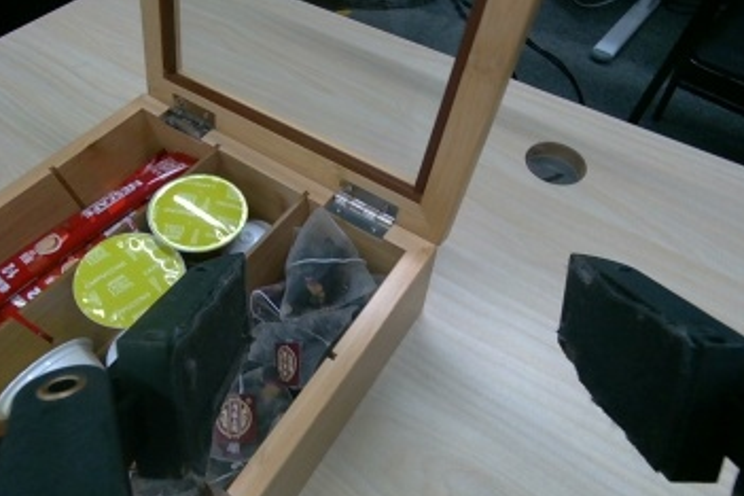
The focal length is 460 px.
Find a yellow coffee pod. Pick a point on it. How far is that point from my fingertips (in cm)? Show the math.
Where the fingertips would meet: pixel (400, 276), depth ≈ 11.2 cm
Yellow coffee pod: pixel (198, 210), depth ≈ 25.7 cm
Forward = object depth - fingertip depth = 25.7 - 11.2 = 14.5 cm
Right of the fingertips ≈ -10.1 cm
Down from the fingertips ≈ -2.8 cm
Distance = √(forward² + right² + down²) = √(14.5² + (-10.1)² + (-2.8)²) = 17.9 cm
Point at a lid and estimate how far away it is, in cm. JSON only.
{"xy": [382, 104], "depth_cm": 23.6}
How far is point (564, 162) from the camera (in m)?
0.39
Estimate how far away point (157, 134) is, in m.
0.32
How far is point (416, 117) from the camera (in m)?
0.23
